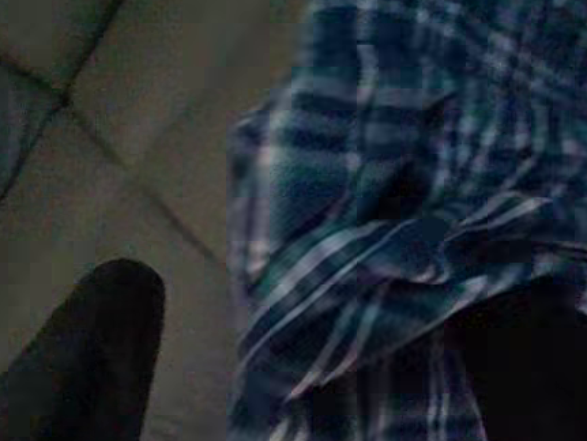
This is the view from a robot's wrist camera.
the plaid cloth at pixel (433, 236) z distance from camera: 8.2 centimeters
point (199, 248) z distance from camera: 50.0 centimeters
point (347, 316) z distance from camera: 7.8 centimeters
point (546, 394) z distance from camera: 7.1 centimeters
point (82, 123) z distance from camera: 73.7 centimeters
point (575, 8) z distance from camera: 12.4 centimeters
